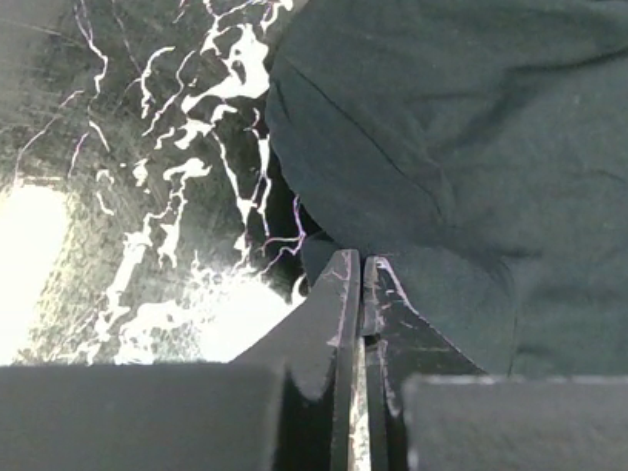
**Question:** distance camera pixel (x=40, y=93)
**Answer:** Approximately 30.3 cm

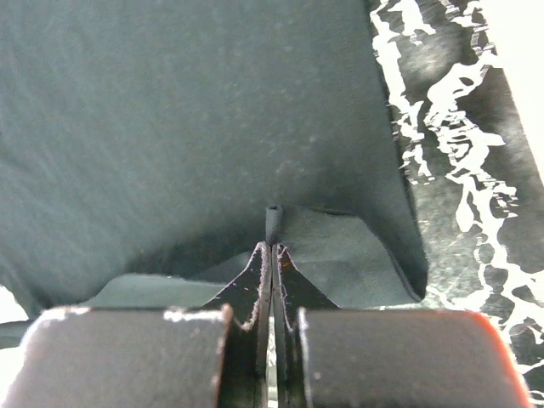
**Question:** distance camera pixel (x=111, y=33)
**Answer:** Approximately 24.5 cm

